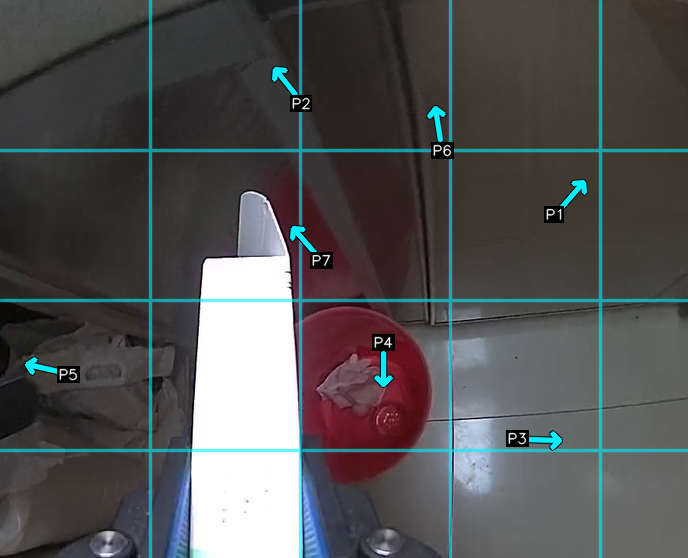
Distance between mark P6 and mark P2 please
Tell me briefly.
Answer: Mark P6 and mark P2 are 89 millimetres apart.
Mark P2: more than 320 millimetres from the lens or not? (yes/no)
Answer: No.
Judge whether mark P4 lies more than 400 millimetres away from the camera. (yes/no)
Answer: Yes.
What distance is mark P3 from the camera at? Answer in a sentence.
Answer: Mark P3 has a depth from the camera of 741 millimetres.
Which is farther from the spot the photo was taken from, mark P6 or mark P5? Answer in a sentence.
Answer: Seen from the camera, of mark P6 and mark P5 the further one is mark P5.
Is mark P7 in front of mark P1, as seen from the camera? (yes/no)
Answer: No.
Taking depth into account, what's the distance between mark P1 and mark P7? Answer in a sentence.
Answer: The 3D distance between mark P1 and mark P7 comes to 227 millimetres.
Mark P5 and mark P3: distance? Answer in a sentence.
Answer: Measured point to point, mark P5 and mark P3 are 836 millimetres apart.
